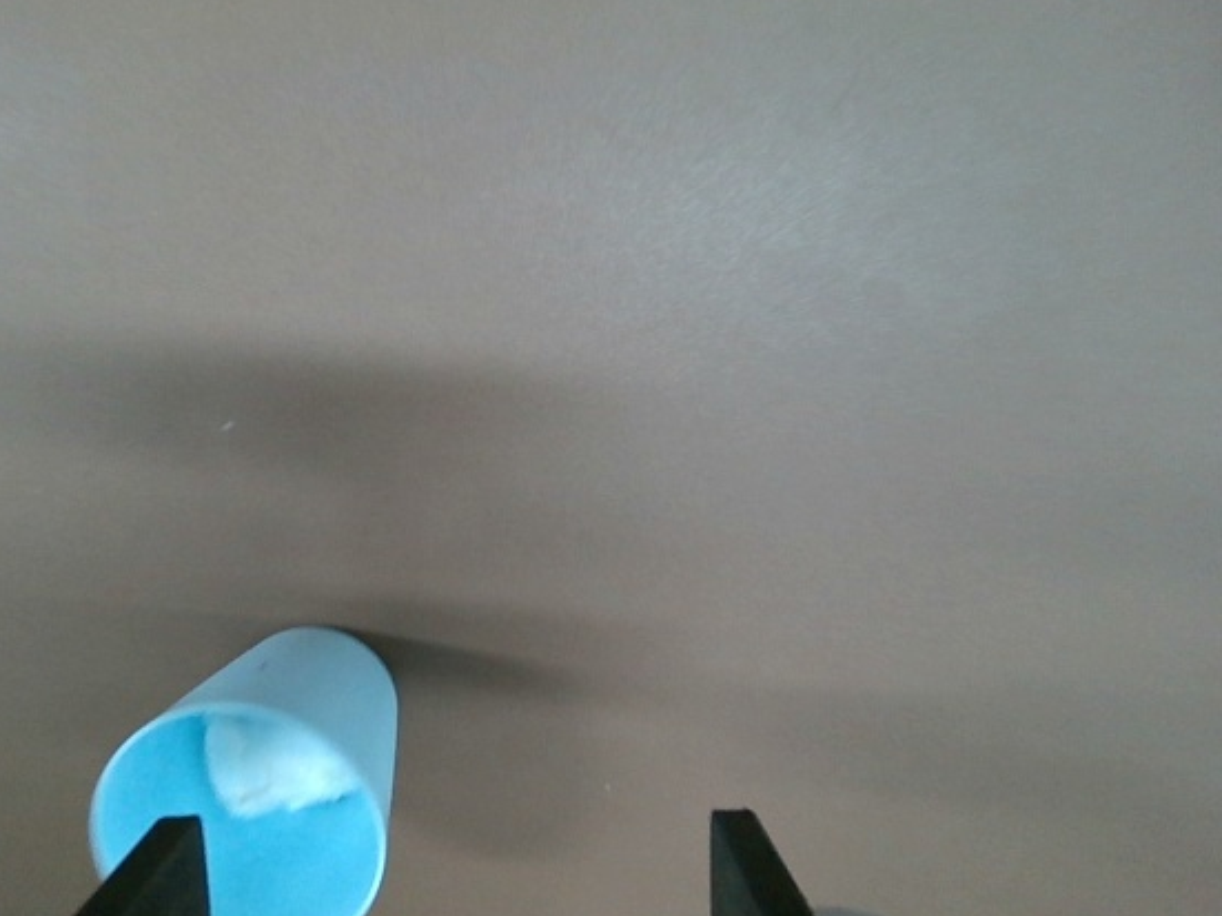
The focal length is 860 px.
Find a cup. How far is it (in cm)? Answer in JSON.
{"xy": [278, 750], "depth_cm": 28.1}
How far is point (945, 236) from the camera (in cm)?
25.7
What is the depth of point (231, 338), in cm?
27.4
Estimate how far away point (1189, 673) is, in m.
0.285
